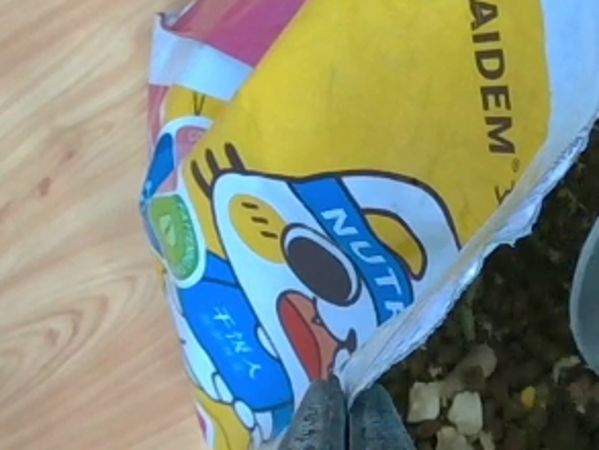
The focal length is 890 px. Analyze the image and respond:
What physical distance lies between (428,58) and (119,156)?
32.2cm

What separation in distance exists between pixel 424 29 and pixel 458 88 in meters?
0.011

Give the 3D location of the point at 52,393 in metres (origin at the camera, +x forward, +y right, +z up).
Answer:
(0.473, -0.131, -0.090)

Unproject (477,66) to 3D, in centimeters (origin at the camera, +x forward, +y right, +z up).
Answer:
(14.5, 2.9, 2.6)

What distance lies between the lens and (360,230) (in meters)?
0.157

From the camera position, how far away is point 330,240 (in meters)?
0.160

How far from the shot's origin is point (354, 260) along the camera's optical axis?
0.518ft

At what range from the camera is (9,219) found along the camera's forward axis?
18.35 inches

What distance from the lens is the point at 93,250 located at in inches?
18.07

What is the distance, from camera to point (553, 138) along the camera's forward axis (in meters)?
0.143

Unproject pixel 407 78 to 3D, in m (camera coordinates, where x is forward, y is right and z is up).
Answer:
(0.150, 0.018, 0.024)

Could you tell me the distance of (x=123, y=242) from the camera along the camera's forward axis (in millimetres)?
455

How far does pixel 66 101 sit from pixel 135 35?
0.159 ft

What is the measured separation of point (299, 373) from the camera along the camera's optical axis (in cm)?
17.1

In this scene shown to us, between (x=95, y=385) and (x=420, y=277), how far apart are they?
348mm

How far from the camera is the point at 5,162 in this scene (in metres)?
0.463
